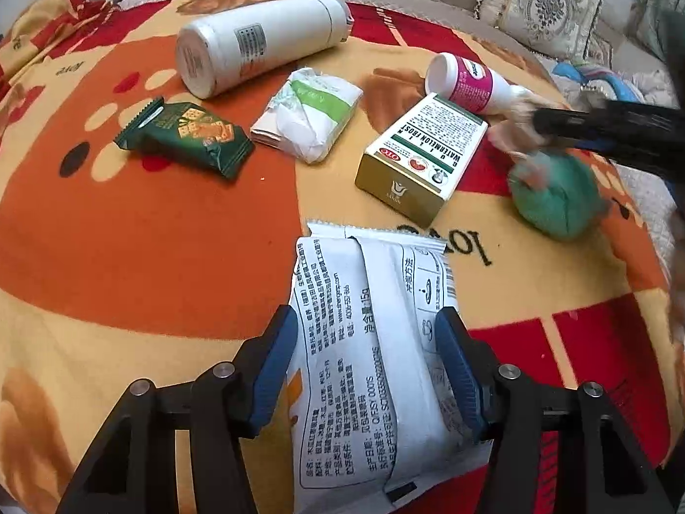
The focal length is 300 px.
Q: What's the grasp width for the gold medicine box, in cm? A rough figure will do. Format: JSON
A: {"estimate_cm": 5}
Q: Estimate how far from the lens the white thermos is. (Unit: cm) A rough figure will do. Format: JSON
A: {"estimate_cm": 17}
Q: The green snack packet located at (x=187, y=137) to the white printed wrapper located at (x=370, y=362), how far, in cm? A rough figure will do. Format: JSON
A: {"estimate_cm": 15}
Q: I need to know which of the white printed wrapper and the white-green tissue pack is farther from the camera. Format: JSON
A: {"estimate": "white-green tissue pack"}
